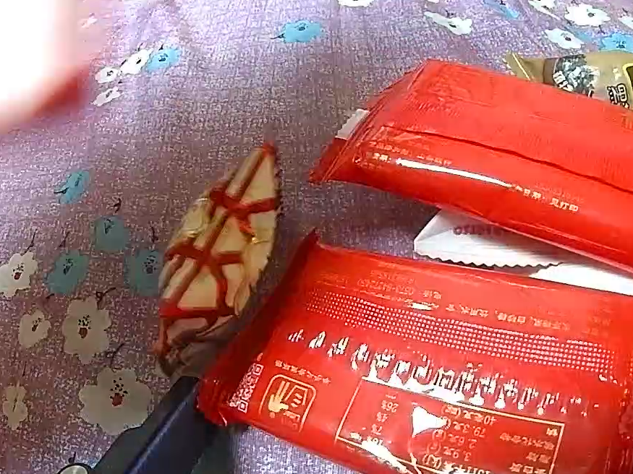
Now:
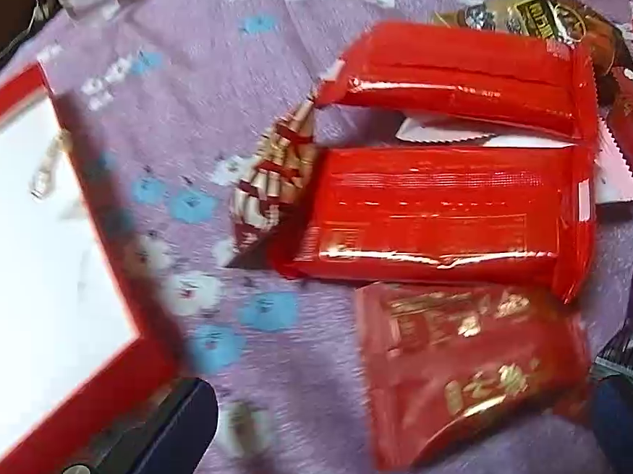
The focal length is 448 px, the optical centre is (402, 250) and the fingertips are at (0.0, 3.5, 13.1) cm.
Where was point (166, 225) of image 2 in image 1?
[117, 290]
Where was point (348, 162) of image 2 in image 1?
[332, 270]
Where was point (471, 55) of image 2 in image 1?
[549, 134]
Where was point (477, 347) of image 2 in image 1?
out of view
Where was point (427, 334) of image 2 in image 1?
out of view
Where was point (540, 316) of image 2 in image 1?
out of view
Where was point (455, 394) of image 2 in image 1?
out of view
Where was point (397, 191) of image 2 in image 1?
[385, 335]
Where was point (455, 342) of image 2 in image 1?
out of view
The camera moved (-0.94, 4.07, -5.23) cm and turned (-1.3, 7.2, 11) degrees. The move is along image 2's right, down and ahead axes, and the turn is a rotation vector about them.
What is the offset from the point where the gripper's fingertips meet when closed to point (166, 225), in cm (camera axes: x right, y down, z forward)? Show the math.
Same point in image 1: (117, 290)
Lens distortion: too large to triangulate
Depth: about 16.8 cm
Right of the camera: about -9.8 cm
Down from the camera: about -1.1 cm
From the fingertips = (right, down, depth) - fingertips = (-9.8, -1.1, 16.8) - (0.0, 3.5, 13.1) = (-9.8, -4.6, 3.7) cm
Between the fingers? no
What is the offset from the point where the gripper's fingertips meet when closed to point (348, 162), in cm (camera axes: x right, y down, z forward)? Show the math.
Same point in image 1: (332, 270)
Lens distortion: small
With the camera's turn undone = (332, 270) rotated by (1.3, -7.2, -11) degrees = (278, 279)
Shift in y = 279 - 162 = 117 px
Pixels from centre = 279 - 250 = 29 px
Depth = (focal length * move down - pixels from centre * move ahead) / shift = (448 * 4.07 - 29 * (-5.23)) / 117 = (1823.36 - (-151.67)) / 117 = 1975.03 / 117 = 16.9 cm
Right of the camera = (x - centre x) * depth / focal length = (348 - 402) * 16.9 / 448 = -2.0 cm
Down from the camera = (y - centre y) * depth / focal length = (162 - 250) * 16.9 / 448 = -3.3 cm
From the fingertips = (right, down, depth) - fingertips = (-2.0, -3.3, 16.9) - (0.0, 3.5, 13.1) = (-2.0, -6.8, 3.8) cm
Between the fingers? no
